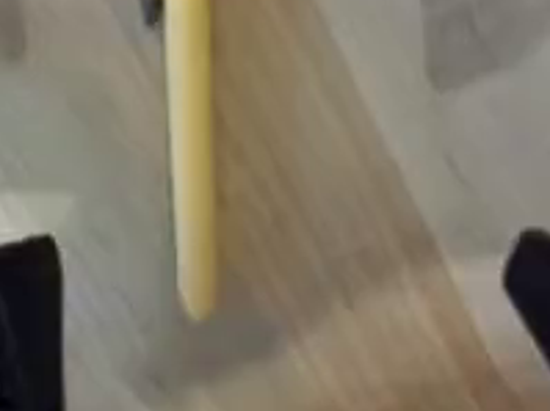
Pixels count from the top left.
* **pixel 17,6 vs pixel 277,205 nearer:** pixel 17,6
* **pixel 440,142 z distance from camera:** 25.5 cm
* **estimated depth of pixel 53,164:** 24.3 cm
